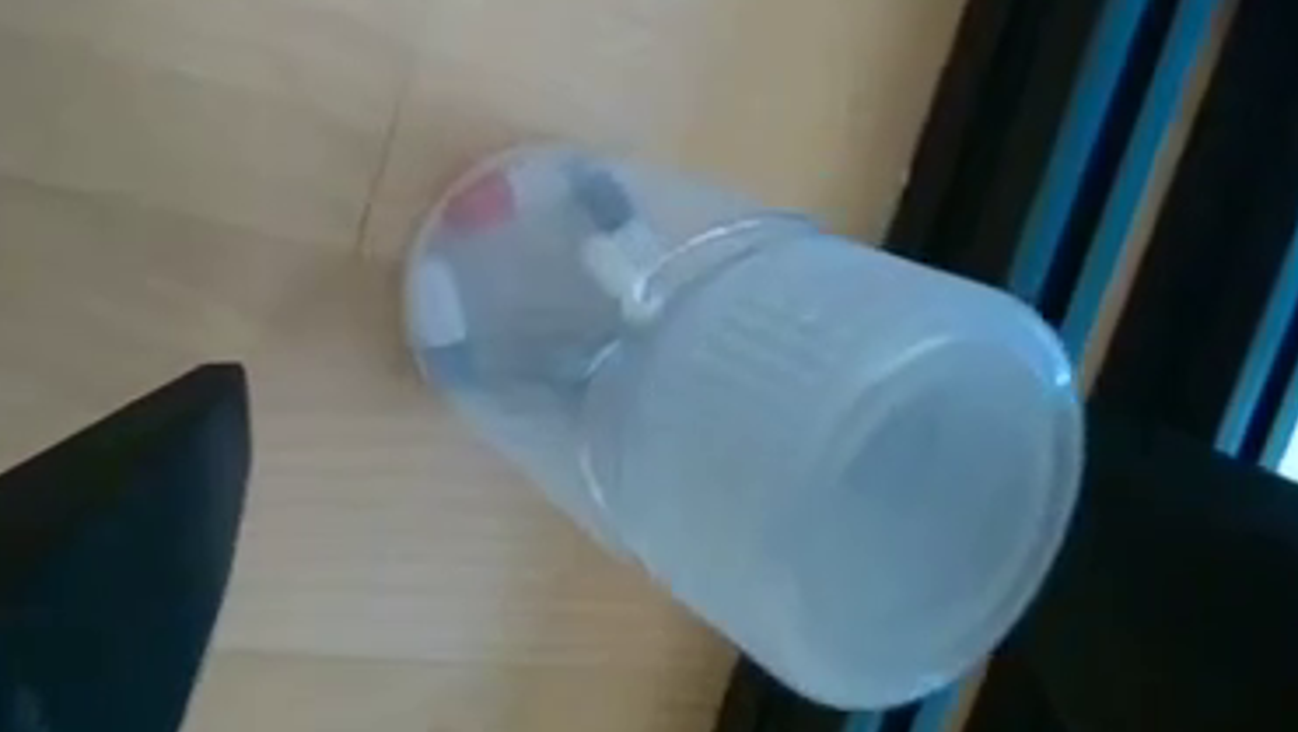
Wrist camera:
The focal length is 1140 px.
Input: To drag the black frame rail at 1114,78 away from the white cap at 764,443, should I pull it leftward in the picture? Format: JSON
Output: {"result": "no"}
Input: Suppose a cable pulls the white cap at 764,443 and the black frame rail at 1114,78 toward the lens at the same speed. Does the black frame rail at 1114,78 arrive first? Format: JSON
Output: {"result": "no"}
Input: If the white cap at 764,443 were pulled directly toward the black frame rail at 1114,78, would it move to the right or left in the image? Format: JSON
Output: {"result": "right"}
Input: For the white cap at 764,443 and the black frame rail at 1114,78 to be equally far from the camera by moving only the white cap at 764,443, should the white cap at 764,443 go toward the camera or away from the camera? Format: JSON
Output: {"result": "away from the camera"}
